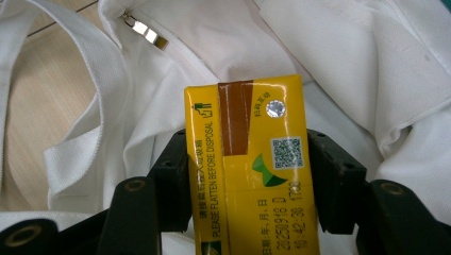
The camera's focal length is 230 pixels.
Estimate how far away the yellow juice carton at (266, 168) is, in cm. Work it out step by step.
Physical size ≈ 3.6 cm
Edge pixels: (190, 176), (308, 164)
Apparent size = √((308 − 190)² + (176 − 164)²) = 119 px
Depth = focal length × physical size / apparent size = 230 × 3.6 / 119 = 7.0 cm
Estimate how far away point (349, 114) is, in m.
0.177
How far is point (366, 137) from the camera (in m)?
0.186
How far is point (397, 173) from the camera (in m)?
0.147
